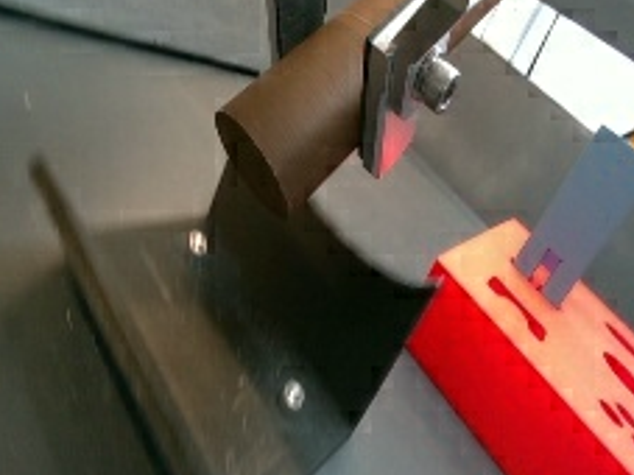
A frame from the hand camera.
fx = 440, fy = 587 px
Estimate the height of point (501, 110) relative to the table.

It's 99 mm up.

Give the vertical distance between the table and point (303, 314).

Its height is 20 mm.

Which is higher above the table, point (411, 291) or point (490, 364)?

It's point (411, 291).

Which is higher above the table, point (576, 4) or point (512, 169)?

It's point (576, 4).

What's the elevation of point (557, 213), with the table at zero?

Its height is 92 mm.

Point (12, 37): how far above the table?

Its height is 0 mm.

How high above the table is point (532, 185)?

It's 63 mm up.

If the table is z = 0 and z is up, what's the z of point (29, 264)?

Its height is 0 mm.

